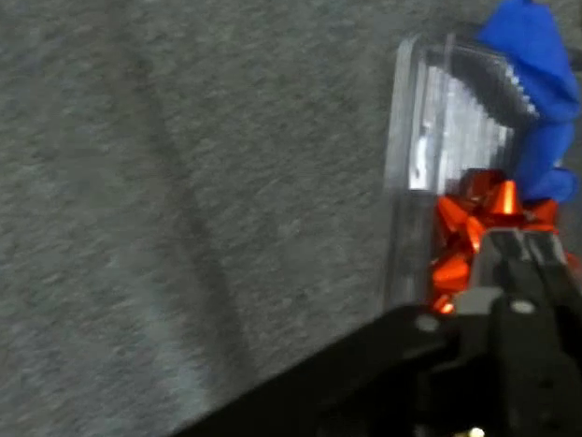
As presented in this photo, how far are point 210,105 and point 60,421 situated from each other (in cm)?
11.6

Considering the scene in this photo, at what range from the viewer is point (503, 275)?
0.144 meters

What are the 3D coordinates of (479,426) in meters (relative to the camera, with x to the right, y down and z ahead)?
(0.035, 0.038, 0.123)

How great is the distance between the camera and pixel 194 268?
9.83 inches

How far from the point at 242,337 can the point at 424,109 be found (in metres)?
0.113

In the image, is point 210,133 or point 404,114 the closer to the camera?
point 210,133

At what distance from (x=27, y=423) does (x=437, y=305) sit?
14.4 centimetres

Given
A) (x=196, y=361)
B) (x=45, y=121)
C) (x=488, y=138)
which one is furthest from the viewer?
(x=488, y=138)

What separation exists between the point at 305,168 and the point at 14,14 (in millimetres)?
104

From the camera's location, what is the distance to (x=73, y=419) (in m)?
0.243

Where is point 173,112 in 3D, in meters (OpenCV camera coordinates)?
(-0.039, -0.036, 0.242)

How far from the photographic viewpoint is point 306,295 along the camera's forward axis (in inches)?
10.38

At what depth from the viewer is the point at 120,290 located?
243 millimetres

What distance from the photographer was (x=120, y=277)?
0.797ft

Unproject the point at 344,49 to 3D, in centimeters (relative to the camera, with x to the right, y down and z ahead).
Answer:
(2.0, -6.4, 25.8)

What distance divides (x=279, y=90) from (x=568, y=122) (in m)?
0.113

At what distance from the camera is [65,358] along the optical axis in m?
0.240

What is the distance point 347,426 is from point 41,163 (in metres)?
0.164

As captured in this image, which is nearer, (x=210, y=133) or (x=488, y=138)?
(x=210, y=133)

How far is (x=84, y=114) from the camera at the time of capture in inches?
9.20

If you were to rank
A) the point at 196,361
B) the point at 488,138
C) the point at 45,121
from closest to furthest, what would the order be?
the point at 45,121 < the point at 196,361 < the point at 488,138

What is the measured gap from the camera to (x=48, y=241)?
0.235 metres

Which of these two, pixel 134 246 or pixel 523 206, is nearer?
pixel 134 246
